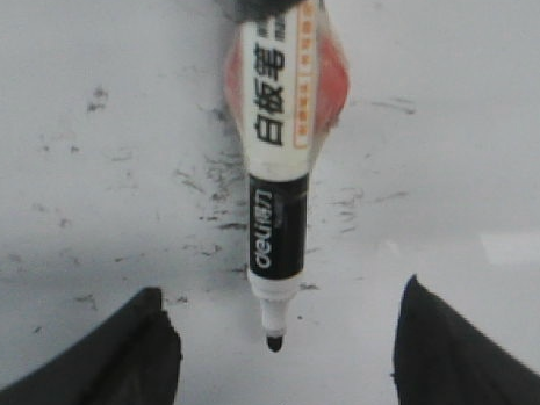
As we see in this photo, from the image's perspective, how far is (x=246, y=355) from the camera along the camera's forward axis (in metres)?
0.19

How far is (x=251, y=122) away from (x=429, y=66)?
0.05 metres

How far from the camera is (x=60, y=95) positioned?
0.15 m

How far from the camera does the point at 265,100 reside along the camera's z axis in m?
0.12

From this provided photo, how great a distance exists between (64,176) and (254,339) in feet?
0.26

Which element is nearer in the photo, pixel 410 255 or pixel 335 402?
pixel 410 255

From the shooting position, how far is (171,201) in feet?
0.53

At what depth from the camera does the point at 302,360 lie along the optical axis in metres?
0.20

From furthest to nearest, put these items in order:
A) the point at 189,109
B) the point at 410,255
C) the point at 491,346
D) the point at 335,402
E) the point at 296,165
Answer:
1. the point at 335,402
2. the point at 410,255
3. the point at 189,109
4. the point at 296,165
5. the point at 491,346

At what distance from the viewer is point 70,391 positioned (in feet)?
0.26

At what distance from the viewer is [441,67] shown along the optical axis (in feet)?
0.47

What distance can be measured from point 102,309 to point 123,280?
14 millimetres

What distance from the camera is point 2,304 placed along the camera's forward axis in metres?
0.18

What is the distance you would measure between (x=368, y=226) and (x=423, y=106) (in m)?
0.04

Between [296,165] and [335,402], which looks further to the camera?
[335,402]

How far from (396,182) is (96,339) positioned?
94 mm

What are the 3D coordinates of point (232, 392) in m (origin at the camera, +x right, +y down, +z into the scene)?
(-0.013, 0.068, 0.204)

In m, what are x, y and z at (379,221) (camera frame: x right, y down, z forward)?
(0.032, 0.005, 0.166)

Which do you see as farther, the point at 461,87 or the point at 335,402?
the point at 335,402

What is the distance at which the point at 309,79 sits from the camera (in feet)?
0.38

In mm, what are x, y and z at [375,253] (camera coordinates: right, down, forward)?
(32, 16, 172)

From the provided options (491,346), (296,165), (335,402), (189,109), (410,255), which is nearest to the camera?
(491,346)

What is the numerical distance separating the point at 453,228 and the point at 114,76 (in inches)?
4.08
